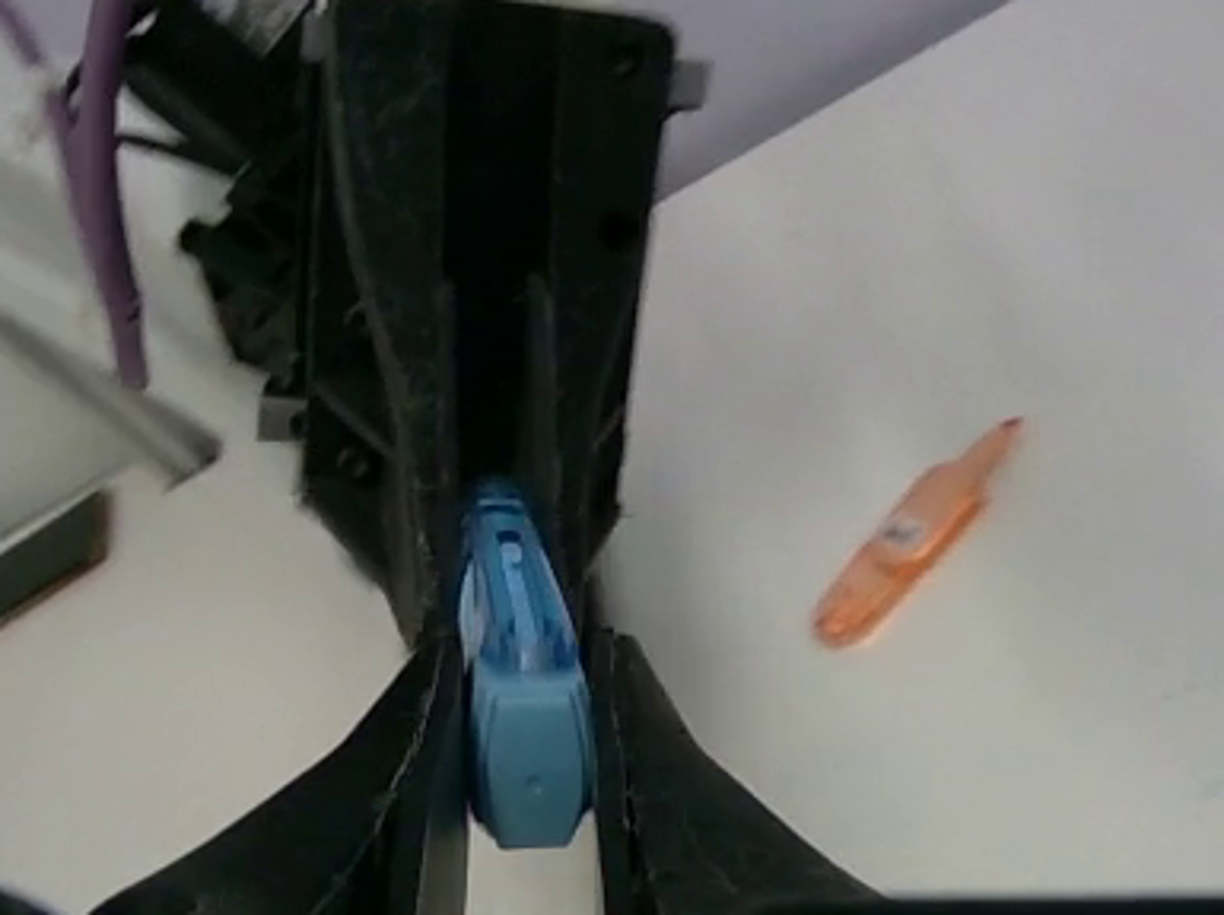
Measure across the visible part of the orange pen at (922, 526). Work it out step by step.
Actual size ≈ 11.9 cm
Edges: (824, 642), (1015, 417)
Size in the image = √((1015 - 824)² + (642 - 417)²) = 295 px
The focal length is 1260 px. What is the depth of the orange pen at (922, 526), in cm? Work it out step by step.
Depth = focal length · actual size / size in the image = 1260 · 11.9 / 295 = 50.8 cm
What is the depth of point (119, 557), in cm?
82.7
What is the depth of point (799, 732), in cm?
46.6
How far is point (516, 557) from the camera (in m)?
0.170
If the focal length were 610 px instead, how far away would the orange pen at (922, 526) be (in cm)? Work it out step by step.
Depth = focal length · actual size / size in the image = 610 · 11.9 / 295 = 24.6 cm
